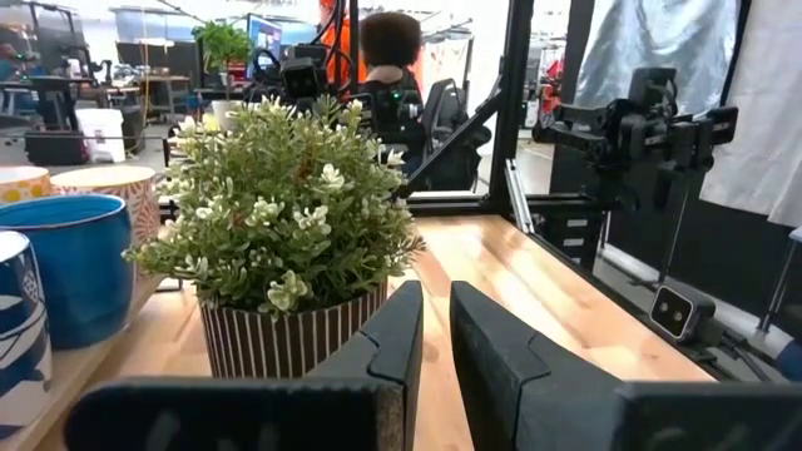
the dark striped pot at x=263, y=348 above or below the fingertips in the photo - Below.
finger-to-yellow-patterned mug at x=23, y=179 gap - 44.9 centimeters.
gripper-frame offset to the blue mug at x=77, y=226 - Left by 23.9 centimeters; down by 3.8 centimeters; forward by 16.7 centimeters.
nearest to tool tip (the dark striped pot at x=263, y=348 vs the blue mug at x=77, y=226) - The dark striped pot.
